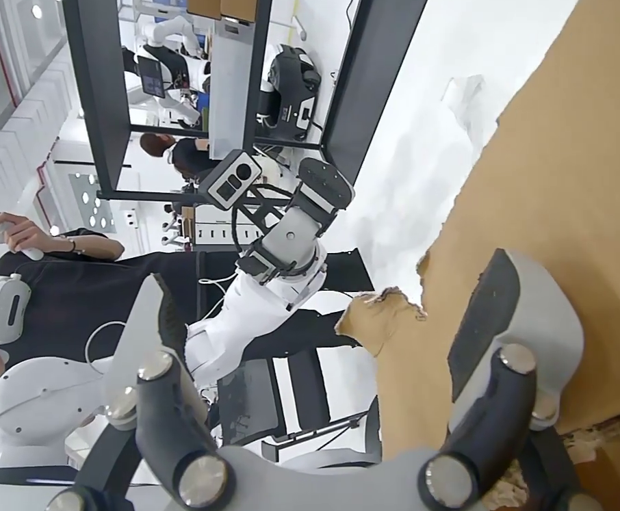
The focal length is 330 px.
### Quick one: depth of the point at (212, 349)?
Roughly 549 millimetres.

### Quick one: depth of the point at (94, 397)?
Roughly 486 millimetres.

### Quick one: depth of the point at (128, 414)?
Roughly 81 millimetres.

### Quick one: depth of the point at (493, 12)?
Roughly 278 millimetres.

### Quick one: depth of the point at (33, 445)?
Roughly 425 millimetres.

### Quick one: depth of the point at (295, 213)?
Roughly 340 millimetres.

